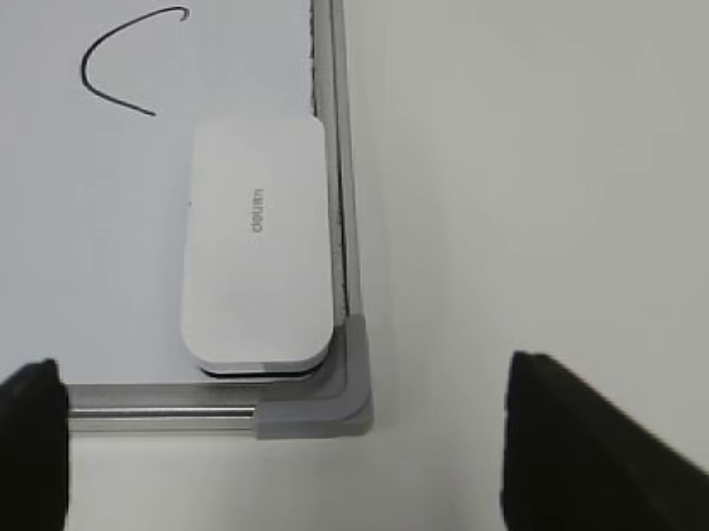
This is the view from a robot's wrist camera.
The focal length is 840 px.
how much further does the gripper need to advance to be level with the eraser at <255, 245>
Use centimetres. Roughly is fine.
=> To be level with the eraser at <255, 245>, the gripper must still advance 21 cm.
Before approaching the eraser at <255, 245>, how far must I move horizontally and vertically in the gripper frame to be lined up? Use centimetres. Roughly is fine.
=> In the gripper frame, pointing the fingers straight at the eraser at <255, 245> calls for a shift of 1 cm to the left and 7 cm down.
